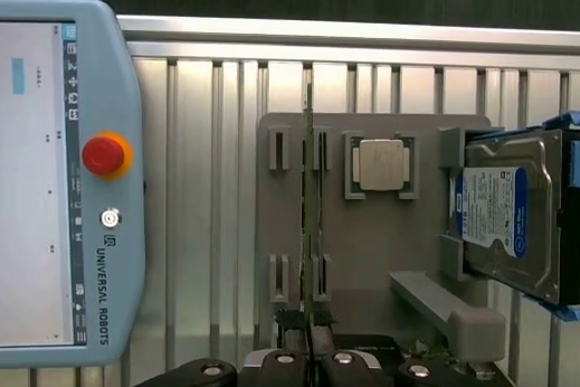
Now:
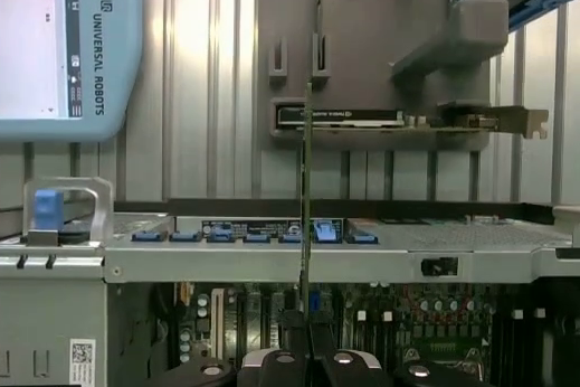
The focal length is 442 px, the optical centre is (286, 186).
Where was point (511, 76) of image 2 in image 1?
hidden
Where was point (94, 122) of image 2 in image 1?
[98, 351]
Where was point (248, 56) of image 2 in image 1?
[249, 266]
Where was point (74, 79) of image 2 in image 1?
[78, 307]
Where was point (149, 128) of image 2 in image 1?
[152, 338]
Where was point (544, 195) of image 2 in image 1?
out of view
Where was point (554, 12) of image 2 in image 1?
hidden
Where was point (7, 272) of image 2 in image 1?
out of view
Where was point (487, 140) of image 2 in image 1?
hidden
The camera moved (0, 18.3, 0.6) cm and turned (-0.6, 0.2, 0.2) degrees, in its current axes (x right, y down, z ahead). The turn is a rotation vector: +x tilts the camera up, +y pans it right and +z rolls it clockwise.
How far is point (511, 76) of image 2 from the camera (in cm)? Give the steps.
Same point in image 1: hidden, so can't triangulate
Depth ≈ 40.4 cm
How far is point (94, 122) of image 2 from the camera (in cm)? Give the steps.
Same point in image 1: (98, 351)
Lens distortion: small
With the camera's turn undone = (98, 351) rotated by (0.6, -0.2, -0.2) degrees = (97, 347)
Shift in y = 347 − 122 = 225 px
Pixels from centre = 347 − 186 = 161 px
Depth = (focal length × move down − pixels from centre × move ahead) / shift = (442 × 18.3 − 161 × 0.6) / 225 = (8088.6 − 96.6) / 225 = 7992 / 225 = 35.5 cm
